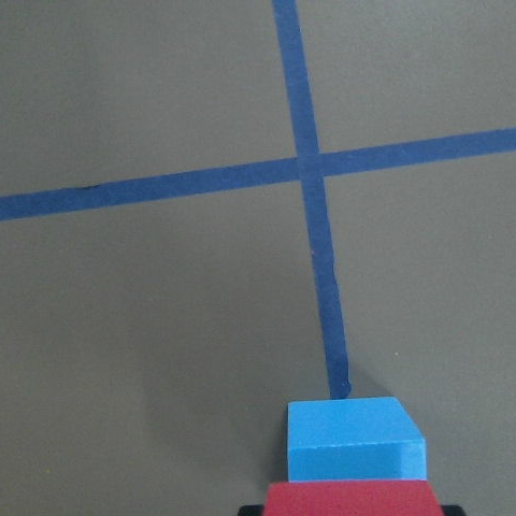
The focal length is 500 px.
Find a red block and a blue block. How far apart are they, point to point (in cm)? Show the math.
Red block: pixel (348, 499), depth ≈ 13.4 cm
Blue block: pixel (354, 434), depth ≈ 17.6 cm
Offset in the image plane ≈ 0.6 cm
Depth offset = 17.6 - 13.4 = 4.2 cm
Distance = √(offset in the image plane² + depth offset²) = √(0.6² + 4.2²) = 4.2 cm
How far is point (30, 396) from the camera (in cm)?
21.2
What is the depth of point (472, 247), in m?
0.22
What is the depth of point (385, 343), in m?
0.22
